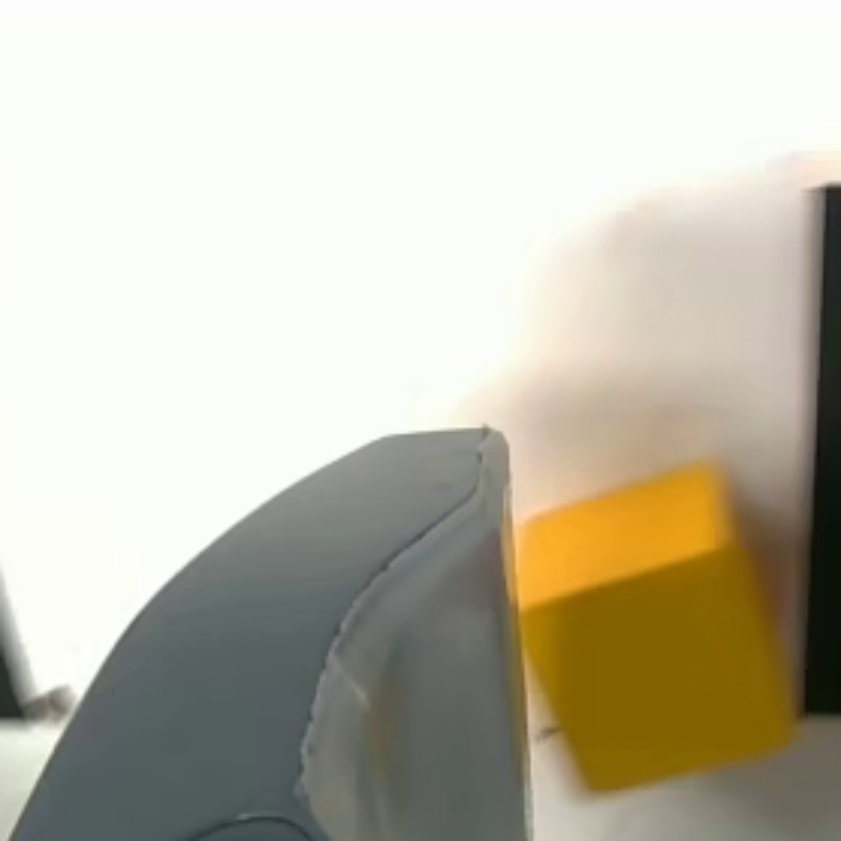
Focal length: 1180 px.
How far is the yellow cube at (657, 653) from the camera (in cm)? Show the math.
Real span ≈ 5.3 cm
Edges: (607, 493), (695, 772)
Span in the image = √((695 - 607)² + (772 - 493)²) = 293 px
Depth = focal length · real span / span in the image = 1180 · 5.3 / 293 = 21.3 cm
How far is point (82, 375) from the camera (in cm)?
23.1
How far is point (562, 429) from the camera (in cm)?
22.3
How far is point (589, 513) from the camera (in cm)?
22.2
